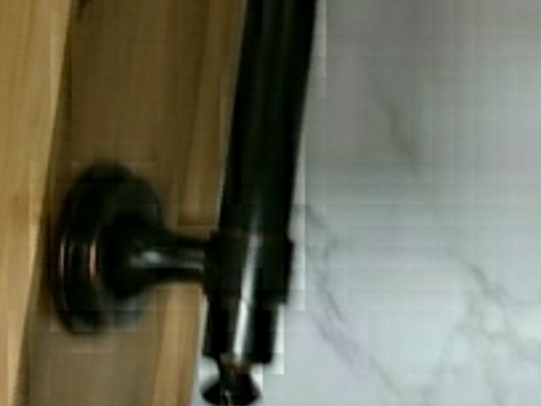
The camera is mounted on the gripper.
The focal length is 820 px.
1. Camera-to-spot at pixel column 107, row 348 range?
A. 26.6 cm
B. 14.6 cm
A. 26.6 cm
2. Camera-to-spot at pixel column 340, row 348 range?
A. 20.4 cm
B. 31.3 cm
B. 31.3 cm
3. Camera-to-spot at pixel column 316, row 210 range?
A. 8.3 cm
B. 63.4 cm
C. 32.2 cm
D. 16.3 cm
C. 32.2 cm
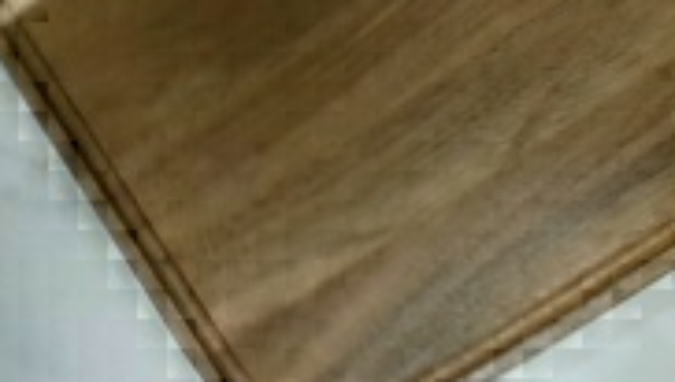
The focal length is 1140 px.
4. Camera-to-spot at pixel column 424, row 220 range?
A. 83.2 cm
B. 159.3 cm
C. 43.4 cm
C. 43.4 cm
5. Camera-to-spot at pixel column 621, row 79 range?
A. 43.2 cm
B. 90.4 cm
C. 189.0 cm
A. 43.2 cm
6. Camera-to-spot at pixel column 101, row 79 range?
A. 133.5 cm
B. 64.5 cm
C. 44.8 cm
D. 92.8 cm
C. 44.8 cm
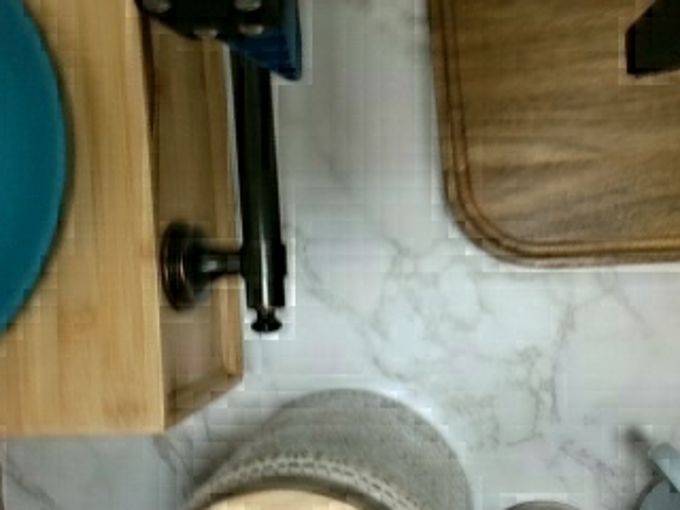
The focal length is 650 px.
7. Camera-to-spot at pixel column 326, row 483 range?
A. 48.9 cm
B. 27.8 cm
B. 27.8 cm
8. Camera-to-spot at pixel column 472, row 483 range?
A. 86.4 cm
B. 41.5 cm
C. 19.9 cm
B. 41.5 cm
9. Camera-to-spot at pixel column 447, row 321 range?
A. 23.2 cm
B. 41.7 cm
B. 41.7 cm
